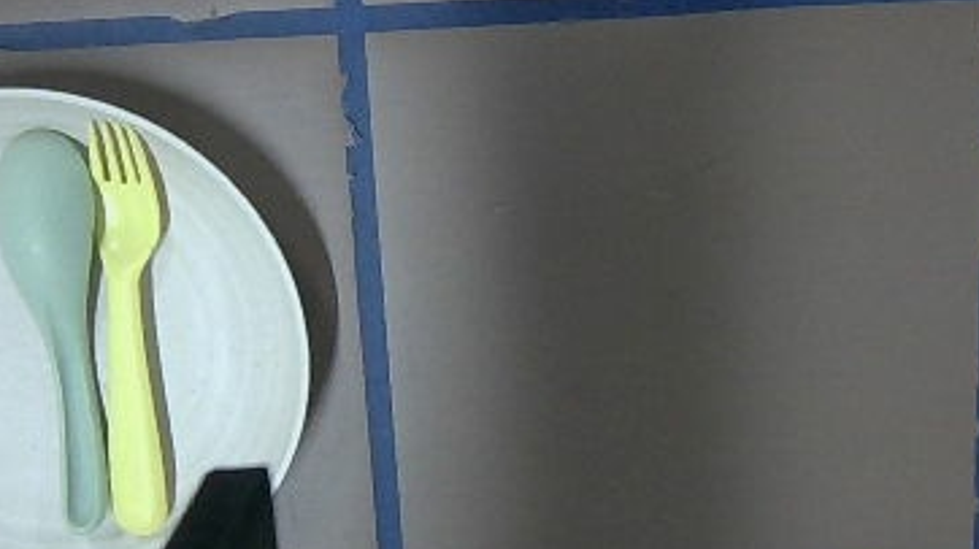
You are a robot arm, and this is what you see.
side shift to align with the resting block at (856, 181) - Can't see any resting block.
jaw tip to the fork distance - 36 centimeters.
